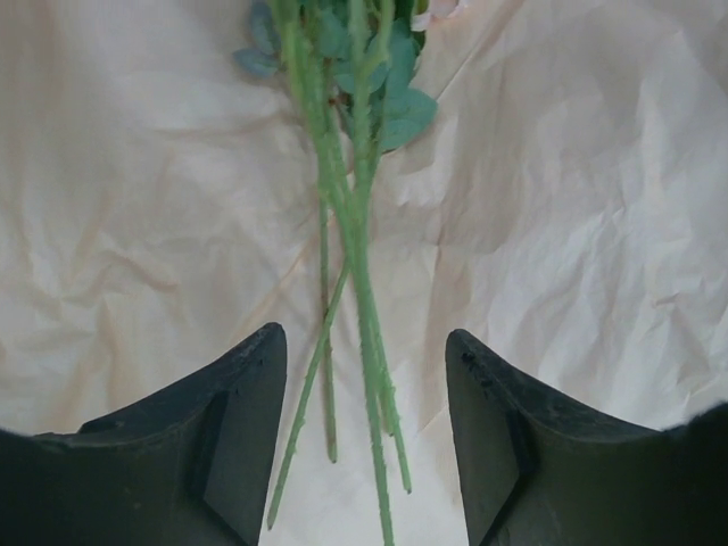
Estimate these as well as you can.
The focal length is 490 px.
| the paper located at (614, 205) depth from viewpoint | 29.7 cm |
| lateral move to align with the paper located at (614, 205) | right: 15.0 cm |
